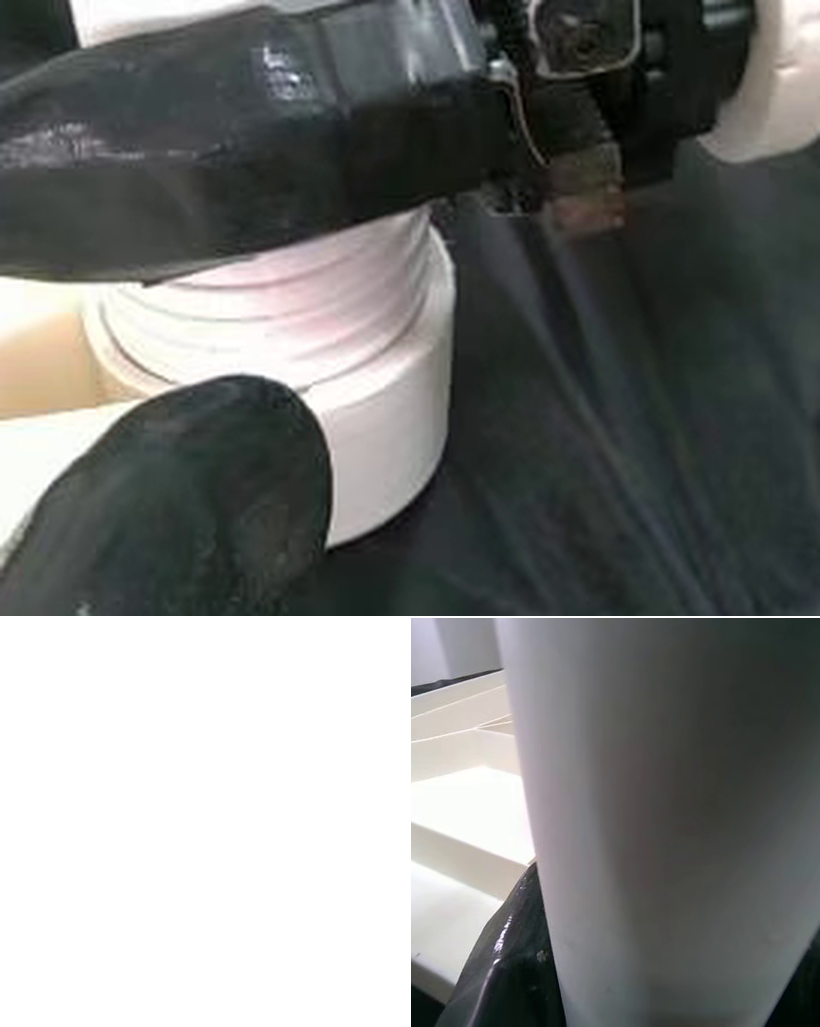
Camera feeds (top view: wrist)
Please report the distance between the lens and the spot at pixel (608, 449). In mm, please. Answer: 188
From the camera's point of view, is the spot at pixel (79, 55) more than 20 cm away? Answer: no
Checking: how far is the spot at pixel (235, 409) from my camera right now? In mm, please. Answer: 92
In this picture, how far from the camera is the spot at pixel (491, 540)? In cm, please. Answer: 17.7
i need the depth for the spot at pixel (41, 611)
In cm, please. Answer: 6.5
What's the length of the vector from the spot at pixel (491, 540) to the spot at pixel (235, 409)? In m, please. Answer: 0.093
